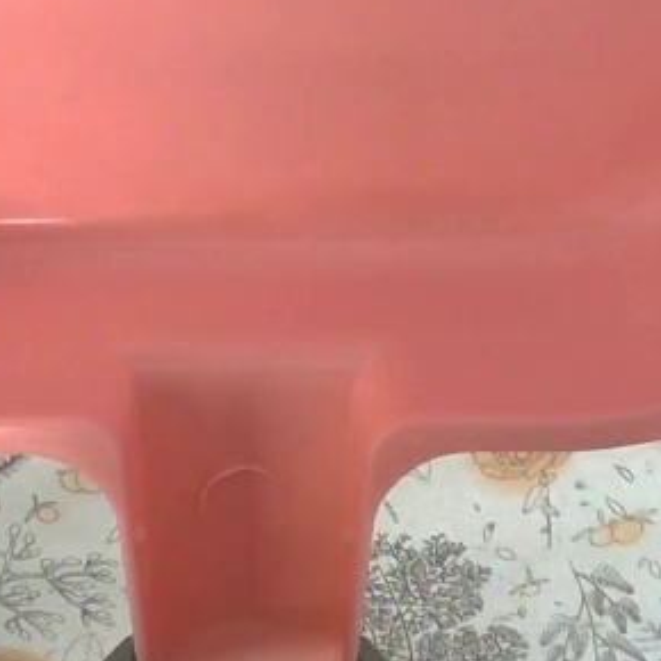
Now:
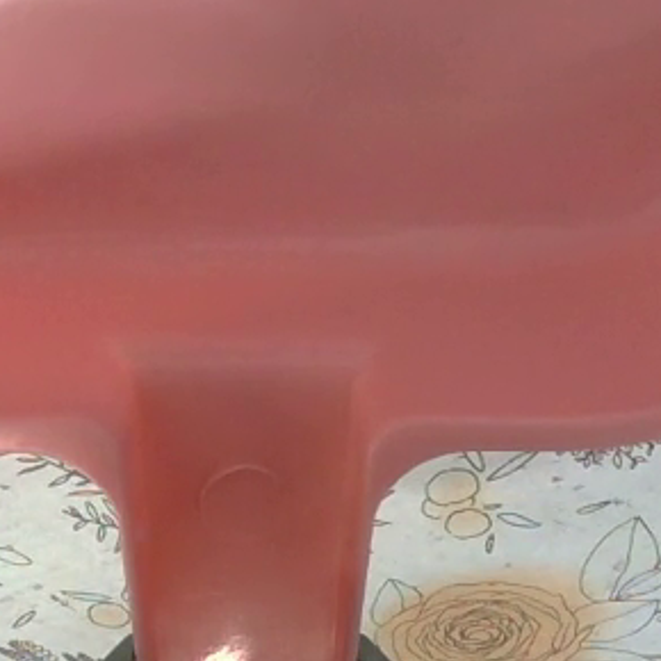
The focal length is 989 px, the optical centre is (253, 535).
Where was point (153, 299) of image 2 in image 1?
moved
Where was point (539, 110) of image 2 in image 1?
out of view
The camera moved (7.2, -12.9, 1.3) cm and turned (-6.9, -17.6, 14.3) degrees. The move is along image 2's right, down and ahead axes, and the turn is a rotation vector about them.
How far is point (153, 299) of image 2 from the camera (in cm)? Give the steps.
Match in image 1: it moved, so can't triangulate
Estimated depth ≈ 10.3 cm
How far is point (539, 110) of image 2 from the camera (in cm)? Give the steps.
Match in image 1: out of view, so can't triangulate
Estimated depth ≈ 10.2 cm
